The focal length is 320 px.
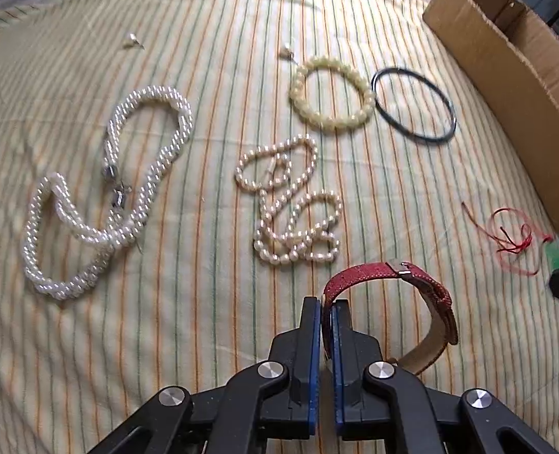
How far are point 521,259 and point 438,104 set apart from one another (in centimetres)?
13.2

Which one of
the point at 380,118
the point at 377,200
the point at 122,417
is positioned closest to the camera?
the point at 122,417

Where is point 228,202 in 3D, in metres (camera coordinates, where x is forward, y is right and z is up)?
(0.160, -0.026, 0.012)

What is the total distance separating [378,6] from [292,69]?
0.144 meters

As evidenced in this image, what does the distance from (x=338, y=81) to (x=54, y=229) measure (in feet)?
0.656

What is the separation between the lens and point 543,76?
0.832 feet

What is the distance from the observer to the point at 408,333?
0.149m

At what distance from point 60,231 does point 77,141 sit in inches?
2.18

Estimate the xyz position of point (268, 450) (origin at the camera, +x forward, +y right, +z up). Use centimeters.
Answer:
(12.3, -0.9, -10.5)

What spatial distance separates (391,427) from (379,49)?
0.840 feet

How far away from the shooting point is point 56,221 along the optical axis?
14.2 centimetres

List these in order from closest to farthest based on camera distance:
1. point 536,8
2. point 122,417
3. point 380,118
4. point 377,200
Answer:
1. point 122,417
2. point 377,200
3. point 380,118
4. point 536,8

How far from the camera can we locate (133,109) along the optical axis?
0.170m

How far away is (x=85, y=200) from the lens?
0.148 metres

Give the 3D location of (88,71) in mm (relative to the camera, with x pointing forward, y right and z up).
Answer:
(174, -139, 107)

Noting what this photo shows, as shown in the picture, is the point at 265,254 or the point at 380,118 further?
the point at 380,118

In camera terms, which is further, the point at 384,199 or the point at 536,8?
the point at 536,8

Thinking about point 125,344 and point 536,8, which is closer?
point 125,344

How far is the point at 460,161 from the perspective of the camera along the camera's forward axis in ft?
0.626

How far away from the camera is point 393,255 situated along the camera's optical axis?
16.2 centimetres

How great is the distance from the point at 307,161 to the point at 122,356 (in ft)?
0.464

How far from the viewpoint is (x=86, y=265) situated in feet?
0.454

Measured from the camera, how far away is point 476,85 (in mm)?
222
